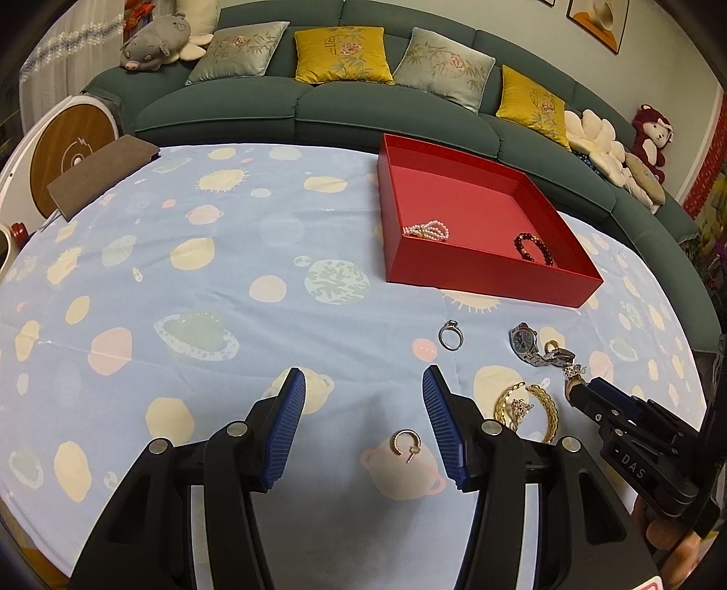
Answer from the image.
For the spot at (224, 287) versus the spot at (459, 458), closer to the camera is the spot at (459, 458).
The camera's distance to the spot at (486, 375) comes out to 0.192m.
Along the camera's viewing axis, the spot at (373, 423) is 0.160m out.
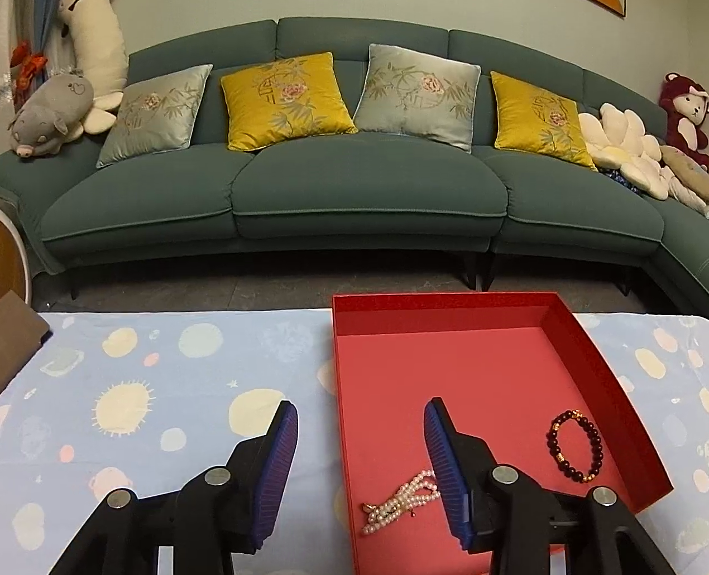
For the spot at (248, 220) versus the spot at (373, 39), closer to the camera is the spot at (248, 220).
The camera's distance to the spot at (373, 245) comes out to 0.892m.
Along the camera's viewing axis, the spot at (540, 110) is 1.049m out.
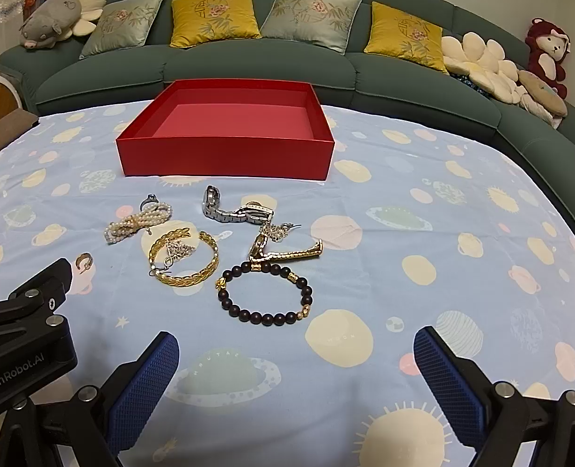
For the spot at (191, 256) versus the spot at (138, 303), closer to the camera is the spot at (138, 303).
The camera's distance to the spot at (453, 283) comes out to 0.229m.
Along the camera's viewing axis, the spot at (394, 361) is 0.175m out.
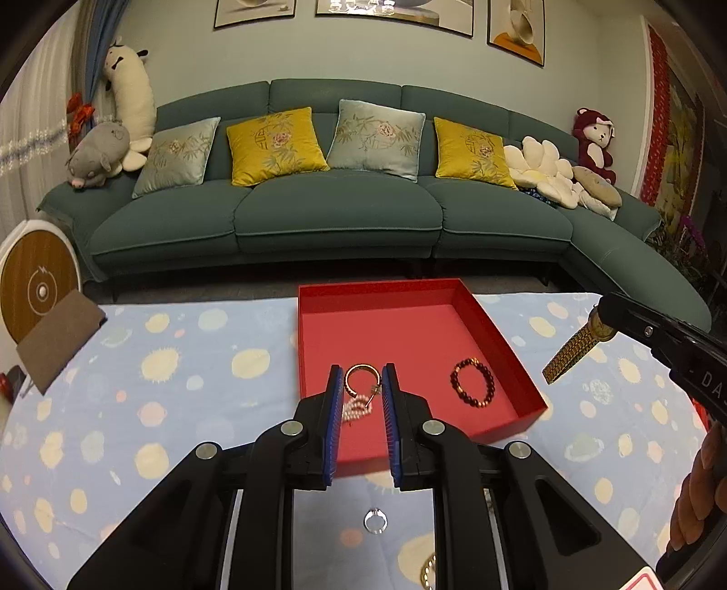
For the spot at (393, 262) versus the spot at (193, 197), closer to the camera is the spot at (193, 197).
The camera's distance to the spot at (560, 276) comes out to 1.339m.
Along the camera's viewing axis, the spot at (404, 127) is 1.100m out.
